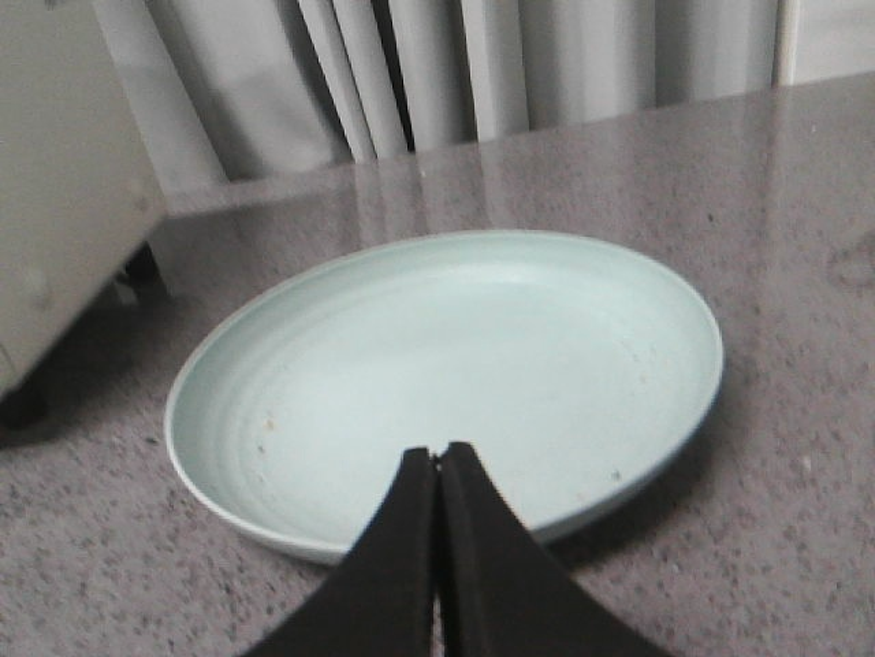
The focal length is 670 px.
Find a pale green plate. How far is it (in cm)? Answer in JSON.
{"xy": [557, 352], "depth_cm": 28.0}
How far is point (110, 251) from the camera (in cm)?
34.9
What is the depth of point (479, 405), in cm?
25.8
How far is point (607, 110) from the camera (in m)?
0.600
